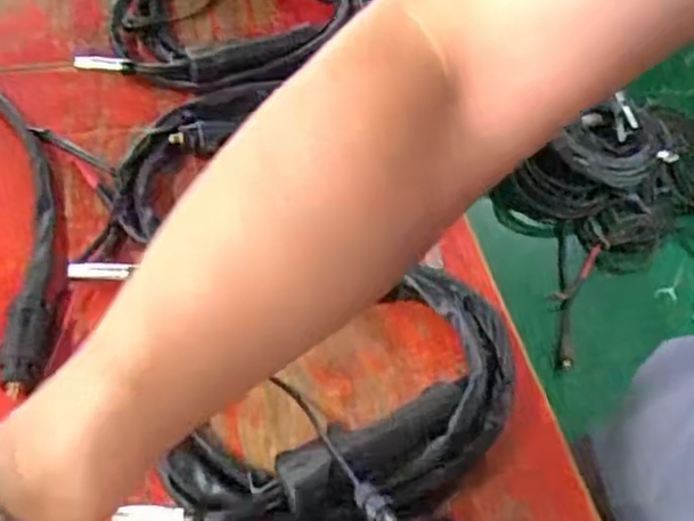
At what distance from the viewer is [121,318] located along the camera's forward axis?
0.296 m

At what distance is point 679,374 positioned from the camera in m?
0.609

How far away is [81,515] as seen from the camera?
0.935ft

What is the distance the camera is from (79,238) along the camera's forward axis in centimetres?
69.4

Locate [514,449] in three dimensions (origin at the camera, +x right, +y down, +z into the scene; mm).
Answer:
(131, 147, 602)

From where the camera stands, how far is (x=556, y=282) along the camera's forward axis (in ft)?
5.329

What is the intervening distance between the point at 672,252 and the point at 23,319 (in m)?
1.417

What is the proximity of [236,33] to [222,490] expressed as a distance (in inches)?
22.20

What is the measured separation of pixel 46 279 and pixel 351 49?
459 mm

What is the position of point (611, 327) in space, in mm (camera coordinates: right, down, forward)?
(563, 141, 1631)

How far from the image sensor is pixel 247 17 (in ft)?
2.935

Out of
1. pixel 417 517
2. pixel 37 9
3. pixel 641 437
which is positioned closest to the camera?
pixel 417 517

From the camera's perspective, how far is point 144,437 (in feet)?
0.967

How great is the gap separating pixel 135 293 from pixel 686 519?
1.425ft

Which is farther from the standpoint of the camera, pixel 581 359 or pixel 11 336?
pixel 581 359

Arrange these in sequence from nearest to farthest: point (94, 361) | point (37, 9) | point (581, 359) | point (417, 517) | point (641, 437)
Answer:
point (94, 361) → point (417, 517) → point (641, 437) → point (37, 9) → point (581, 359)

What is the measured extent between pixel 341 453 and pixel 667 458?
240 mm

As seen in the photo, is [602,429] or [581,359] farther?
[581,359]

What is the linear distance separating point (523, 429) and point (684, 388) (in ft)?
0.410

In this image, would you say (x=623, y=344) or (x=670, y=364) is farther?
(x=623, y=344)

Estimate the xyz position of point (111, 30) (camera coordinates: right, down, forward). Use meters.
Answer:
(-0.273, -0.266, 0.844)

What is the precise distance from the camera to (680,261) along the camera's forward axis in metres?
1.647

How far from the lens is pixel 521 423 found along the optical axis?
61.0cm
